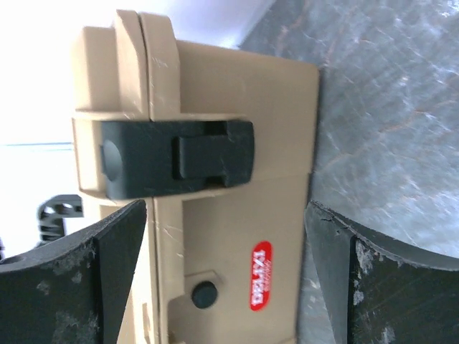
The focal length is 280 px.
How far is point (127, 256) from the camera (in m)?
0.122
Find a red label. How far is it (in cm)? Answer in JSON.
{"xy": [262, 254], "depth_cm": 28.2}
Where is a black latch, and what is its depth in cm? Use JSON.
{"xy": [152, 159], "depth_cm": 18.1}
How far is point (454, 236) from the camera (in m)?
0.184
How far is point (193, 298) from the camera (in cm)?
24.1
